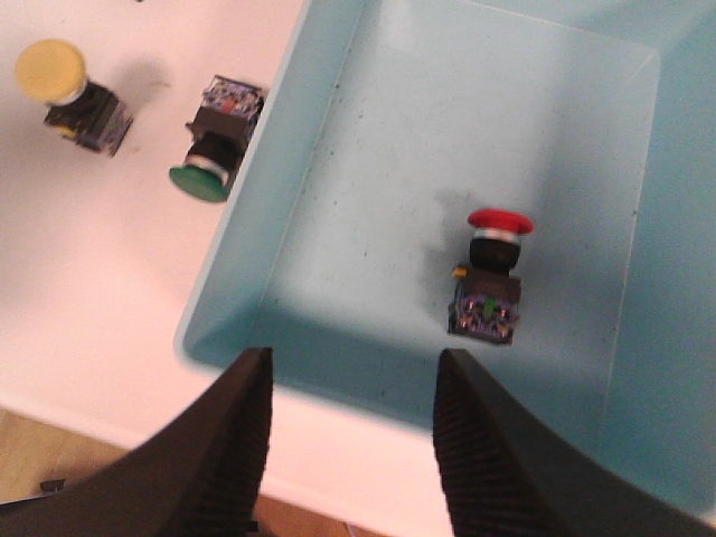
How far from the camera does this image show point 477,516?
0.289 ft

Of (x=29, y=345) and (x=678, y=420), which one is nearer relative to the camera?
(x=678, y=420)

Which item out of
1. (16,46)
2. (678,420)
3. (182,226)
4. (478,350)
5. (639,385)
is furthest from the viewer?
(16,46)

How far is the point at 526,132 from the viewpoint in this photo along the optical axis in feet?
1.245

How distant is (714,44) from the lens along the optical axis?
1.083ft

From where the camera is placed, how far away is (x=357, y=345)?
0.337m

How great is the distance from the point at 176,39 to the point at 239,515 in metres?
0.386

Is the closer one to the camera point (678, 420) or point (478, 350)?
point (678, 420)

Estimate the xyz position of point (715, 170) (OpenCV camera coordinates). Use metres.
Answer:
(0.191, -0.045, 0.294)

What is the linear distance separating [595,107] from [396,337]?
213 mm

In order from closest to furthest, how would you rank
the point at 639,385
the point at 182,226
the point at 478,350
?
1. the point at 639,385
2. the point at 478,350
3. the point at 182,226

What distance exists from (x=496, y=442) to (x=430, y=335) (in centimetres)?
26.2

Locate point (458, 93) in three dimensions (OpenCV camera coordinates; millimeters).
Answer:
(73, -114, 388)

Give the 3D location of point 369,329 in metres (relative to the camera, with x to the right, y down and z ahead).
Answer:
(0.009, 0.046, 0.340)

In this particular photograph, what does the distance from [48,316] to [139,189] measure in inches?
3.81

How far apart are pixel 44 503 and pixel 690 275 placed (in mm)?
308

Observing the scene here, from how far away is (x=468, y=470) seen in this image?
3.66 inches

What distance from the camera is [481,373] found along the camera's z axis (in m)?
0.104

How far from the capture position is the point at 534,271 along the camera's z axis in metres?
0.351

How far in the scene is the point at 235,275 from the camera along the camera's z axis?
0.284m

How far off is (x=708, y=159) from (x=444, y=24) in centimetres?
19.9

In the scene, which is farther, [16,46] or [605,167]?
[16,46]

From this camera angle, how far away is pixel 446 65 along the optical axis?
0.394 meters
